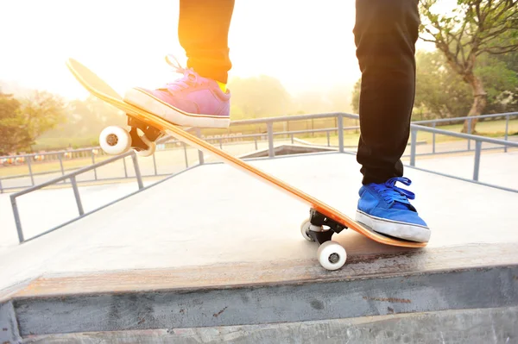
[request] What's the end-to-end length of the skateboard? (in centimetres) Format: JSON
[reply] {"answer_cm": 77.3}
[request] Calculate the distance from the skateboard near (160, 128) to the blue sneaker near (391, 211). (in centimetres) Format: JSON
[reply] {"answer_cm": 46.7}
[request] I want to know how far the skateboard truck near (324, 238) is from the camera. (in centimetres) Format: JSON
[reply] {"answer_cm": 66.7}
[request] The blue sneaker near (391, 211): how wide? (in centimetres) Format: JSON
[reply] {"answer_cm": 11.0}
